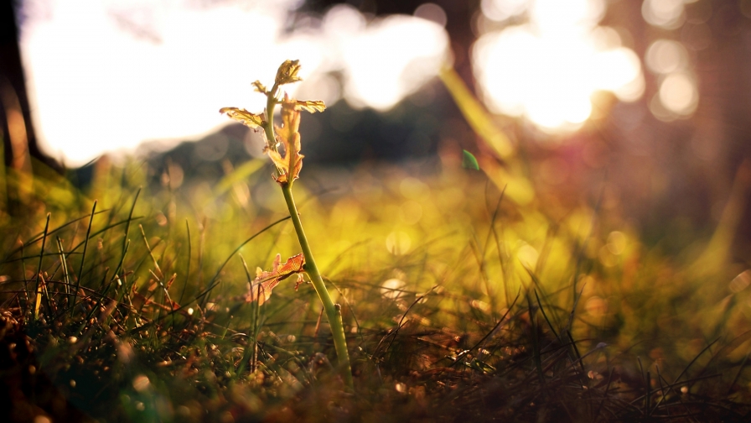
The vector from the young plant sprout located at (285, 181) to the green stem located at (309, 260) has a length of thirty-one millimetres.
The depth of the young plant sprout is two hundred twenty-six millimetres.
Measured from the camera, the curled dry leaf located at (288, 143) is two hundred twenty-three millimetres away.
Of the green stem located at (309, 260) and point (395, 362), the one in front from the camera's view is the green stem located at (309, 260).
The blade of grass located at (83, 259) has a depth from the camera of two hundred fifty millimetres.
